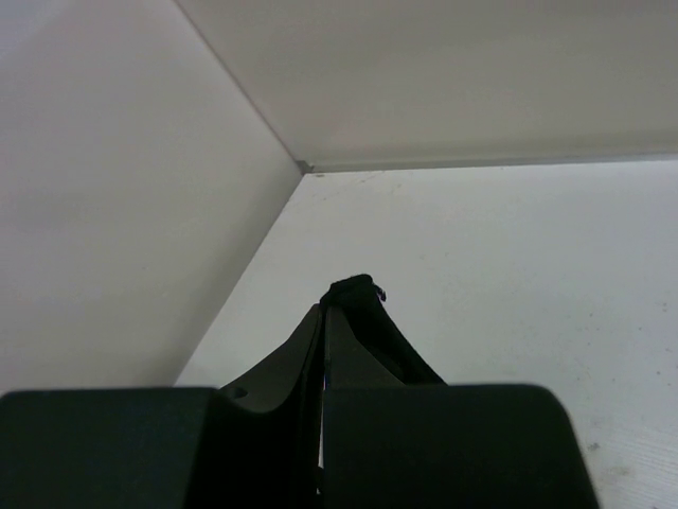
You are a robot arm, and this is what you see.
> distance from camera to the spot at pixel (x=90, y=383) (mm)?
~790 millimeters
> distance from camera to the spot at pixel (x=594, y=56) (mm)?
~555 millimeters
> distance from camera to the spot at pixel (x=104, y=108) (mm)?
~754 millimeters
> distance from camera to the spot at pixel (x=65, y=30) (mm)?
~693 millimeters
